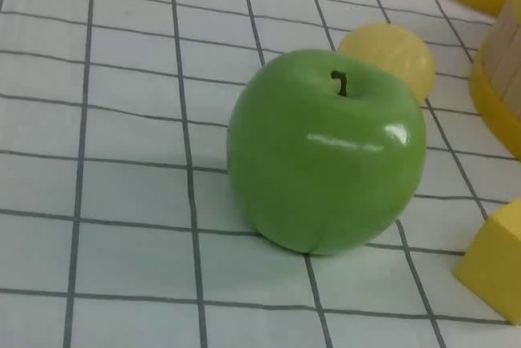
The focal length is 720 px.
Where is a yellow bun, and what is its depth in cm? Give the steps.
Pixel: (392, 52)
Edge pixels: (356, 29), (434, 79)
Apparent size = sqrt((434 - 356)**2 + (79 - 29)**2) = 93 px
Physical size ~ 5.0 cm
Depth = focal length * physical size / apparent size = 720 * 5.0 / 93 = 38.7 cm
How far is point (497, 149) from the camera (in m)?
0.397
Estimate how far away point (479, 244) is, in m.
0.300
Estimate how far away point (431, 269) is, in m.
0.316
